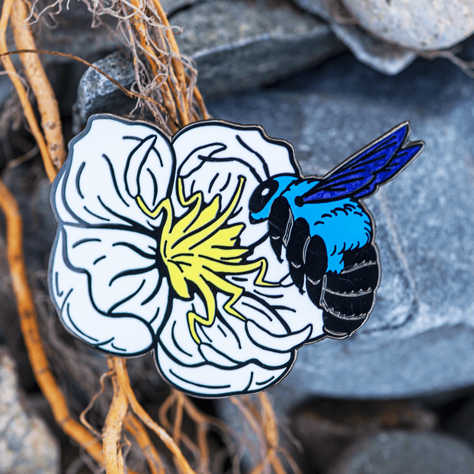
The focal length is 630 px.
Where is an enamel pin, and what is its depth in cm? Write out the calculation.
Location: (214, 248)
Edge pixels: (54, 248), (376, 248)
Size in the image = 376 - 54 = 322 px
True size ~ 4.2 cm
Distance from the camera = focal length * true size / size in the image = 630 * 4.2 / 322 = 8.2 cm
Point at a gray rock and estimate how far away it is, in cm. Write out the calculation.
Location: (373, 50)
Edge pixels: (331, 27), (406, 66)
Size in the image = sqrt((406 - 331)**2 + (66 - 27)**2) = 85 px
True size ~ 1.4 cm
Distance from the camera = focal length * true size / size in the image = 630 * 1.4 / 85 = 10.4 cm
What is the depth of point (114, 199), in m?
0.082
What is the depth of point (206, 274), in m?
0.083
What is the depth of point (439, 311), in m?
0.102
